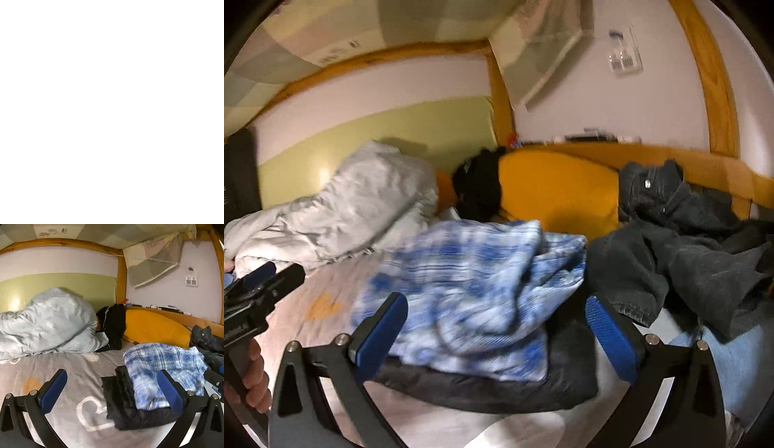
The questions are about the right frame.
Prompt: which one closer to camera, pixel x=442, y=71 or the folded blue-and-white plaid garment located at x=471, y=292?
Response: The folded blue-and-white plaid garment located at x=471, y=292 is closer to the camera.

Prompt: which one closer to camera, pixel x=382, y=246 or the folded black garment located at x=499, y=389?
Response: The folded black garment located at x=499, y=389 is closer to the camera.

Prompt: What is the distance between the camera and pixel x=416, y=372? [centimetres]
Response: I'd estimate 16.6 centimetres.

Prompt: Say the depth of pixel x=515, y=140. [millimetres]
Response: Roughly 1040 millimetres.

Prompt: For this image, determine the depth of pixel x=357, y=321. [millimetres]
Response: 158 millimetres, roughly.

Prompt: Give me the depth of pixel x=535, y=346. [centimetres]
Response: Somewhere near 14.5 centimetres.

